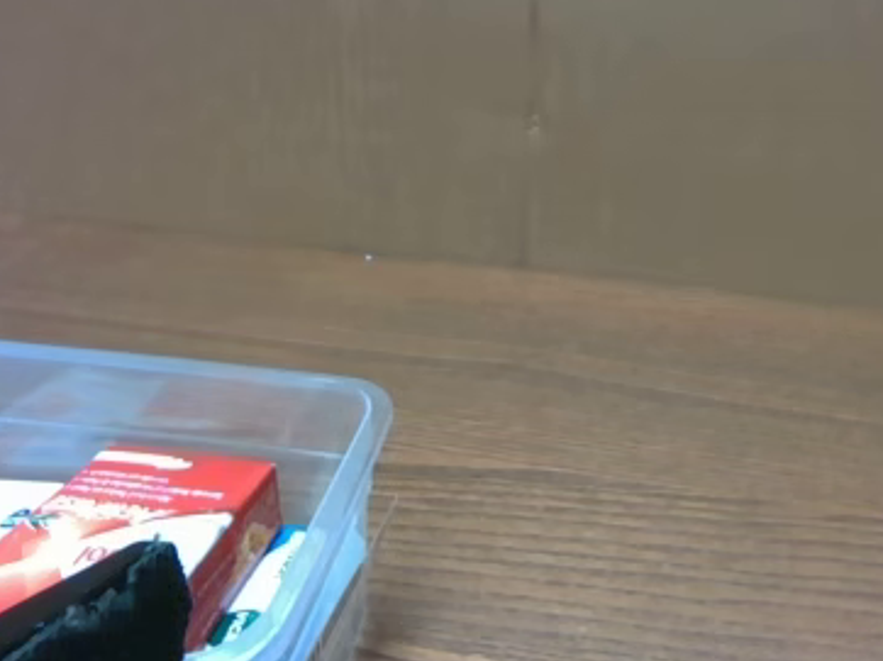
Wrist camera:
Operator: How far left or right of the fingertips is the red box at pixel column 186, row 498? [cm]
Robot: left: 13.0 cm
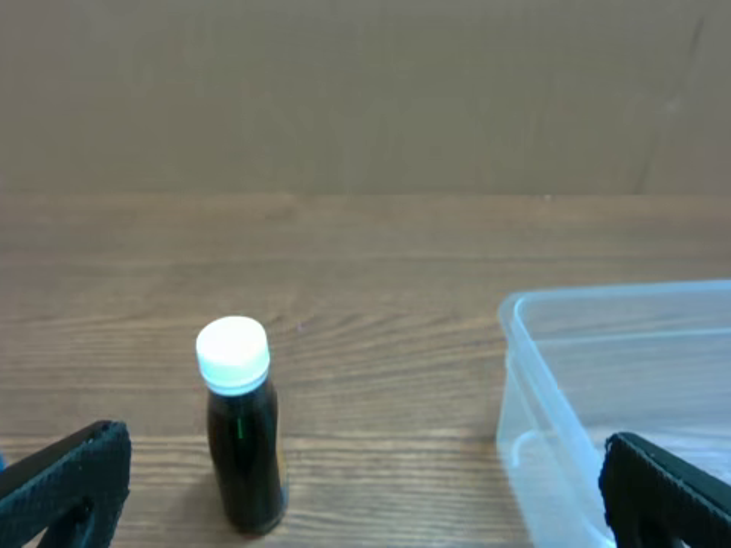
Operator: How far left or right of the fingertips is the white cap at pixel column 232, row 340? [cm]
Robot: left: 5.4 cm
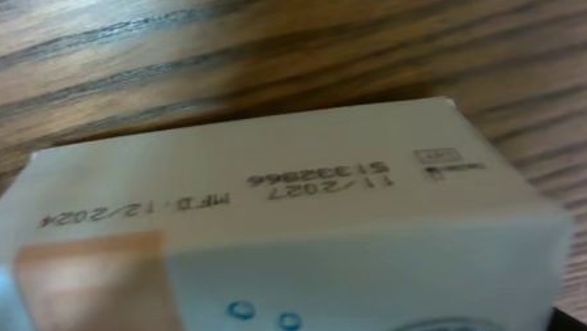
Operator: How far left or right of the fingertips is the white box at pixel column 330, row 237? [cm]
Robot: right: 1.1 cm
